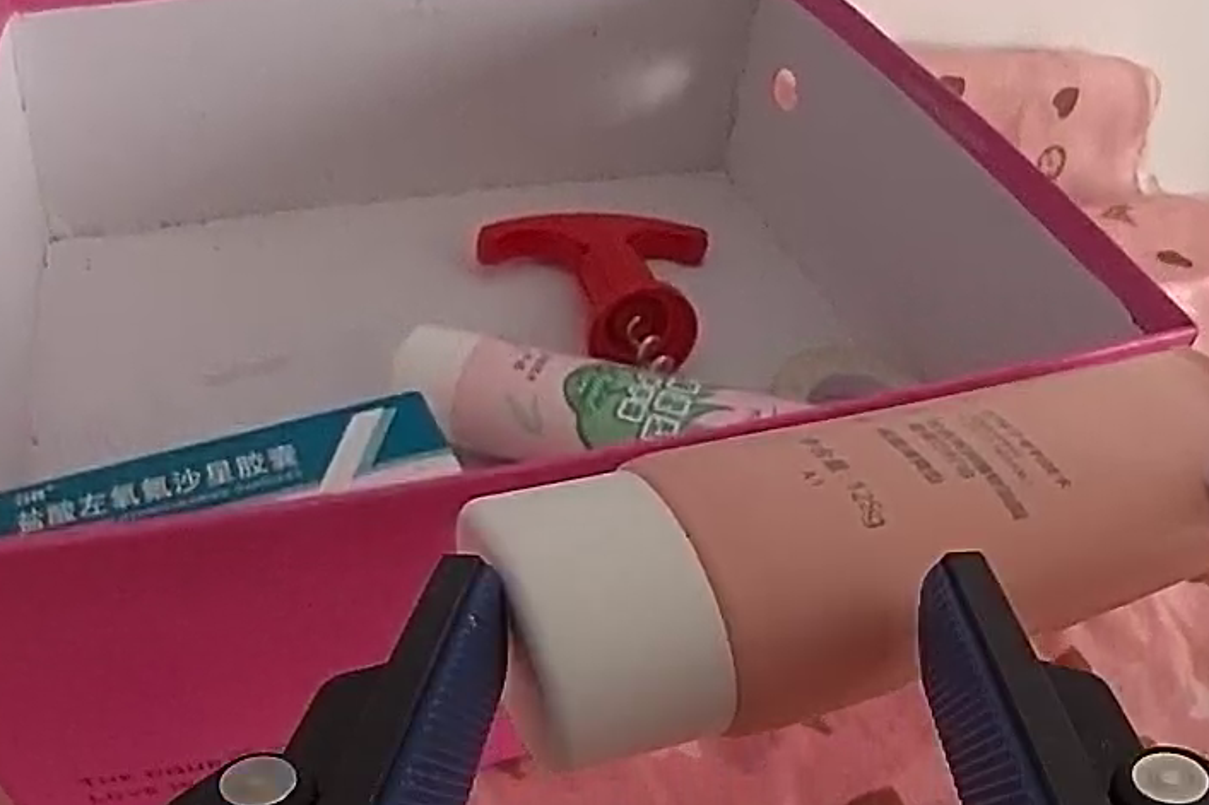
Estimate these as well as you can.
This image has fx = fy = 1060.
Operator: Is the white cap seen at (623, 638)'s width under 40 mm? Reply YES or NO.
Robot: YES
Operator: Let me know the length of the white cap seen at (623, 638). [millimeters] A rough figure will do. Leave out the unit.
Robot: 35
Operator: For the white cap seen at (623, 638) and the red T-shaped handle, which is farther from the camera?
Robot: red T-shaped handle
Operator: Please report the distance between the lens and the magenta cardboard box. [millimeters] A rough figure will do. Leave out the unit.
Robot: 359
